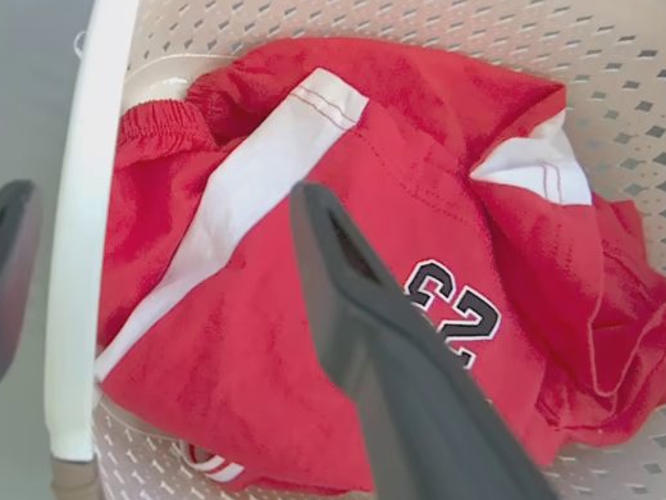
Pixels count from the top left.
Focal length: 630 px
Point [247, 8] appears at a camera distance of 23.4 centimeters.
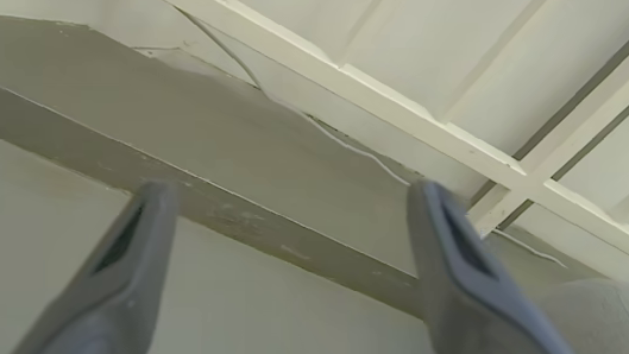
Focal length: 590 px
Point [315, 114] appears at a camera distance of 108.5 centimeters.
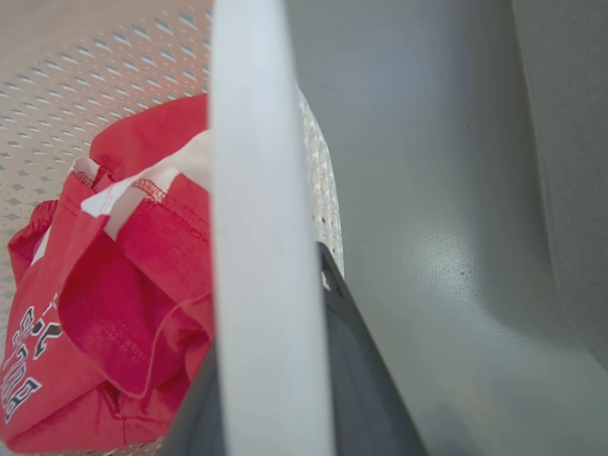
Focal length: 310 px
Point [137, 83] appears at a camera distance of 16.4 centimeters.
